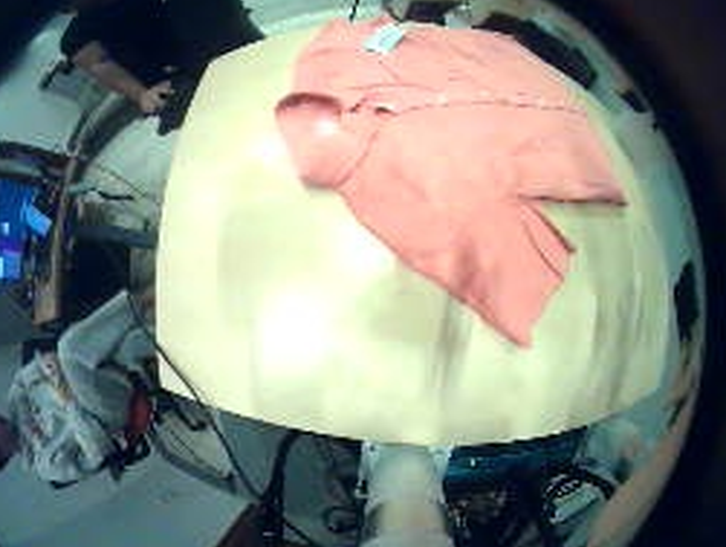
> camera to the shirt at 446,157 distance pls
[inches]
9 in
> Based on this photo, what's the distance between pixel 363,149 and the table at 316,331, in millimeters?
224 mm
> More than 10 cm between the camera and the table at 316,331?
yes
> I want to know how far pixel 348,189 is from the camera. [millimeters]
249 mm
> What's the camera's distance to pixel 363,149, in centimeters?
25 cm
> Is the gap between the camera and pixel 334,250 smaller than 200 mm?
no
